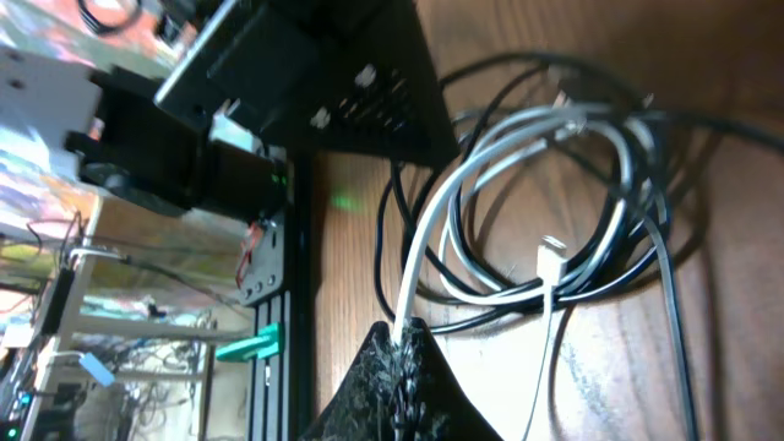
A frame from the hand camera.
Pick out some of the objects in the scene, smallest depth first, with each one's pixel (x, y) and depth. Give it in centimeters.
- white USB connector: [551, 261]; 18.0 cm
- green plastic clip: [268, 343]; 30.4 cm

